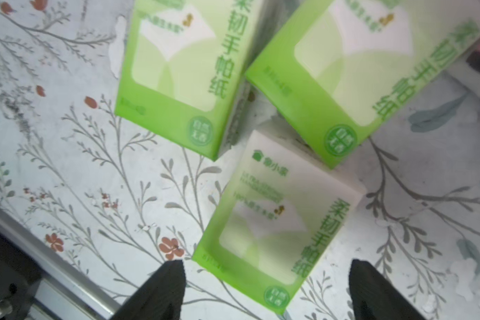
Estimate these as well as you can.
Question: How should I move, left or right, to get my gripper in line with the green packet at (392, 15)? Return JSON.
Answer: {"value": "right"}

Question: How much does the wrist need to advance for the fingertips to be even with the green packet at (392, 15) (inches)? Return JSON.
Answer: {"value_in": 1.1}

